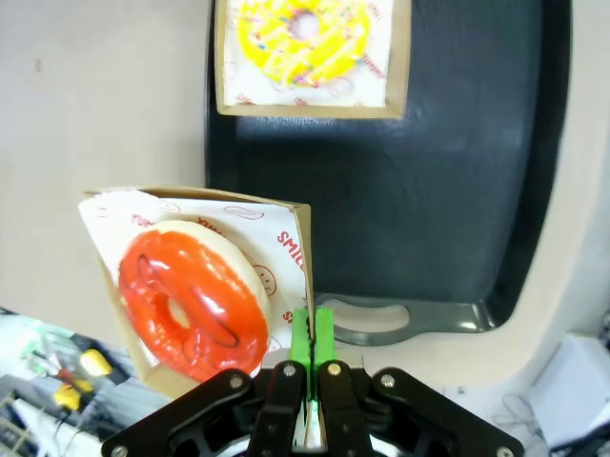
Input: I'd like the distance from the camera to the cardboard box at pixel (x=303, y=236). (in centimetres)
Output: Approximately 13.8 cm.
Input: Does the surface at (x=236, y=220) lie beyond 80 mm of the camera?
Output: Yes.
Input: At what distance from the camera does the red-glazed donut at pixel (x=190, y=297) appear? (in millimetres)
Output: Approximately 138 mm.
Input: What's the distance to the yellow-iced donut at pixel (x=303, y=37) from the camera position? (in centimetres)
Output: Approximately 20.7 cm.
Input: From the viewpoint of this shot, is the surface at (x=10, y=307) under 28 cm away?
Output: No.
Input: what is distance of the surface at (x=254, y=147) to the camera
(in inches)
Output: Approximately 10.8 in.
